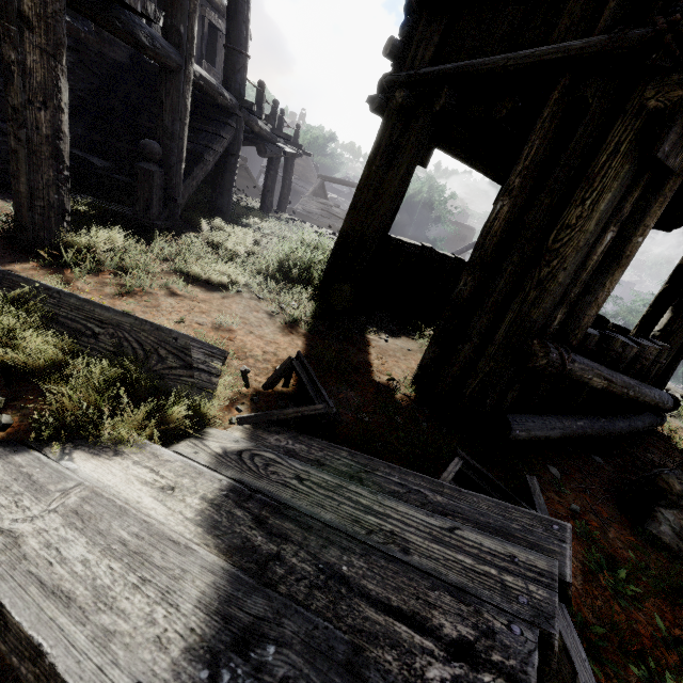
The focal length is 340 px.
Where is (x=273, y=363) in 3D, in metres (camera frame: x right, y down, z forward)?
(-0.60, 0.19, 3.02)

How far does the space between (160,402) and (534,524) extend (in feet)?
6.61

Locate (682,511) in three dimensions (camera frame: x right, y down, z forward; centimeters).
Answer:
(260, 130, 260)

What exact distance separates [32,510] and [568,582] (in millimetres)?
1753

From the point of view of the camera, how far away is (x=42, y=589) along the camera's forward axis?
790 mm

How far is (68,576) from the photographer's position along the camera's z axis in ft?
2.73

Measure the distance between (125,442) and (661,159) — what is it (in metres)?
3.49

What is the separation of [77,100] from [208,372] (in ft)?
22.1

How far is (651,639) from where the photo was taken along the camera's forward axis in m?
1.77

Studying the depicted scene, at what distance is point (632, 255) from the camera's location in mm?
2674

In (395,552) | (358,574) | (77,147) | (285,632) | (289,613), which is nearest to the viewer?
(285,632)

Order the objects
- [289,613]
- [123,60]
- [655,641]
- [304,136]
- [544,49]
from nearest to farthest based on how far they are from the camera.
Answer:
[289,613] → [655,641] → [544,49] → [123,60] → [304,136]

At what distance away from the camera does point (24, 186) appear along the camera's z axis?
3162mm

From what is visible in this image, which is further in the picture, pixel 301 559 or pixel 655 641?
pixel 655 641

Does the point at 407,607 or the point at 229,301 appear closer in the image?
the point at 407,607

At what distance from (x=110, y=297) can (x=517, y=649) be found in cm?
359

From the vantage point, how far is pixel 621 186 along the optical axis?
231cm

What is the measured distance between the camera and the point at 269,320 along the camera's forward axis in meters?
3.82

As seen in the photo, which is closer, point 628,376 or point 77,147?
point 628,376

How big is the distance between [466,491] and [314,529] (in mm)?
848

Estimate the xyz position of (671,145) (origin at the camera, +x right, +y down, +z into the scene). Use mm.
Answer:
(2040, -1210, 2109)

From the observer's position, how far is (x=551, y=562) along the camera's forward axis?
1107 millimetres

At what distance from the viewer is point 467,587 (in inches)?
37.4
